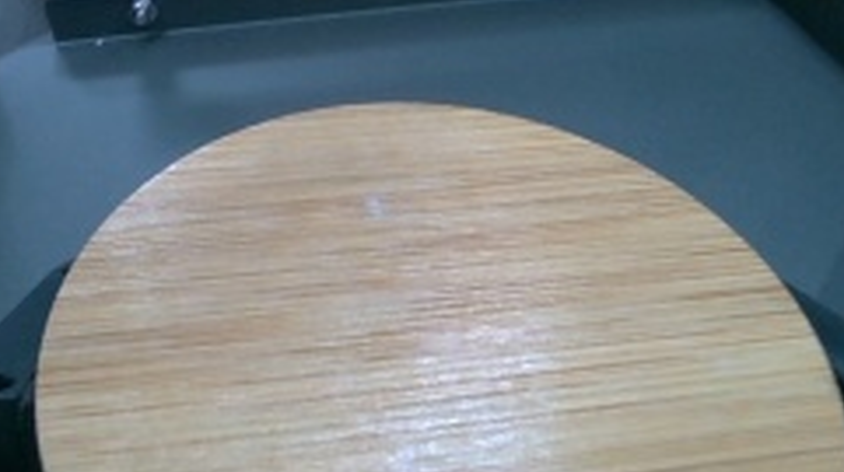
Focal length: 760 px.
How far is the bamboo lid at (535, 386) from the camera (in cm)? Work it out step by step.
Physical size ≈ 7.2 cm
Edges: (36, 386), (835, 386)
Apparent size = 835 − 36 = 799 px
Depth = focal length × physical size / apparent size = 760 × 7.2 / 799 = 6.8 cm
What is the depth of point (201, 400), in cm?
6.6
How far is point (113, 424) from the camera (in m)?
0.064
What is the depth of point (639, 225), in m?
0.082
